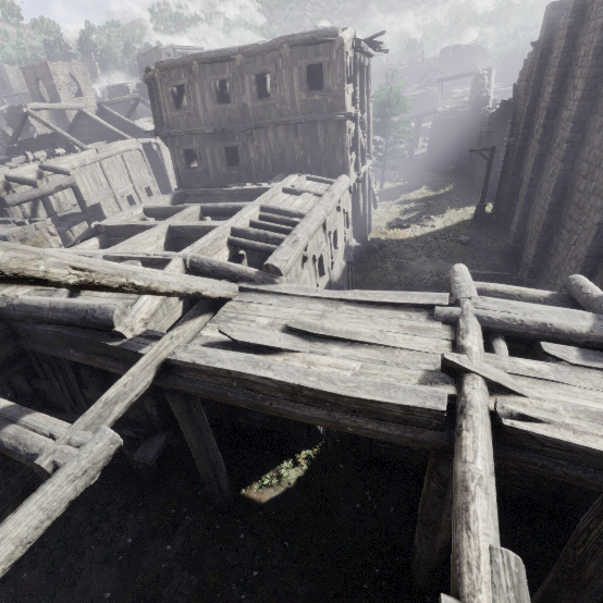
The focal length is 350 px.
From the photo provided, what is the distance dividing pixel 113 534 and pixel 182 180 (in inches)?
656

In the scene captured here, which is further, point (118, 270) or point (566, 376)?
point (566, 376)

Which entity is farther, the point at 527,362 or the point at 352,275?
the point at 352,275

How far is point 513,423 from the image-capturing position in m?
4.13

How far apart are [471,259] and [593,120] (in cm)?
891

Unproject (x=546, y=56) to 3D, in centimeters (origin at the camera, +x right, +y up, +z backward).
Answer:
(1305, 1305, -1997)

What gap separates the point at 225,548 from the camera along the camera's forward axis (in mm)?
8075

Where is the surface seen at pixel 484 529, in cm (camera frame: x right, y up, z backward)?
(166, -207, -314)

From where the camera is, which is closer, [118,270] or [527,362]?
[118,270]

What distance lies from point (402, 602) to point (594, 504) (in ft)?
15.6

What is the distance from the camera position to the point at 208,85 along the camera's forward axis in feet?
54.6

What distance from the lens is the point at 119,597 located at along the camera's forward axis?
7.29 metres

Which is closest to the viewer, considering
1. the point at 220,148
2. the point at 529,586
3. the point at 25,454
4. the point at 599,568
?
the point at 25,454

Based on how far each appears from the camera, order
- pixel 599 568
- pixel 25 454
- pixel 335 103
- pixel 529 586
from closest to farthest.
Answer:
pixel 25 454 < pixel 599 568 < pixel 529 586 < pixel 335 103

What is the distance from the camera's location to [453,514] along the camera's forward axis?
3.44m

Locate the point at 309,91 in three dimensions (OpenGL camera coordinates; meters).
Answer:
(0.31, 8.94, -15.45)

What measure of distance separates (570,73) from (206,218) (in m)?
16.5

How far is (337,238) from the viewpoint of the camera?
13193mm

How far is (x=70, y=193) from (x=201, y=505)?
76.9 feet

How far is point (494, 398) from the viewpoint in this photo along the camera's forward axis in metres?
4.67

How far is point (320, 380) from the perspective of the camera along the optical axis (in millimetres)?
4943

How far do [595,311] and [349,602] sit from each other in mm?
7236

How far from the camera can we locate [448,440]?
4.54 m
